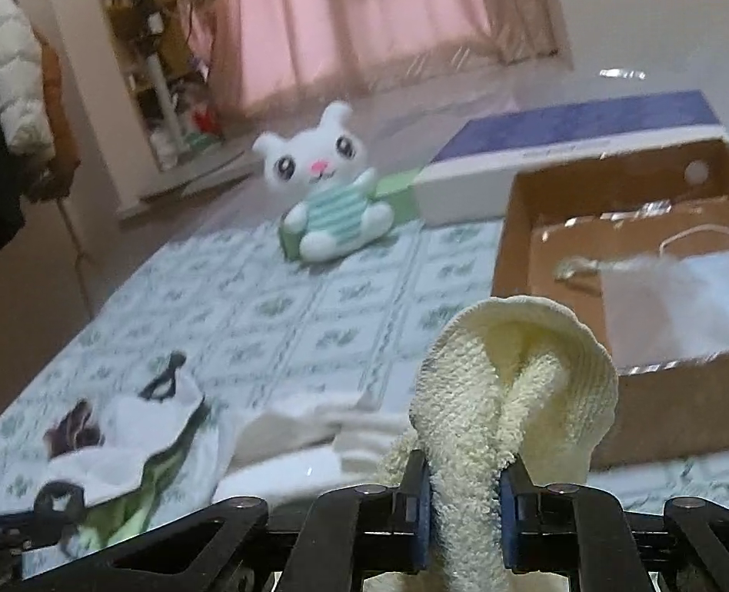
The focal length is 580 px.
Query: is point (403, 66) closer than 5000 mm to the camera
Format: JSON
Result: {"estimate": true}
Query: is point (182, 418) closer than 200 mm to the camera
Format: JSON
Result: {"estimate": false}
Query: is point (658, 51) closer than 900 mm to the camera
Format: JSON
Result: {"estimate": false}
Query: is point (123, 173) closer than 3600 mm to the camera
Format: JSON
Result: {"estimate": true}
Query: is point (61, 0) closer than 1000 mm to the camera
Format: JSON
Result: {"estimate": false}
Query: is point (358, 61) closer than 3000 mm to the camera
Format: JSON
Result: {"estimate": true}
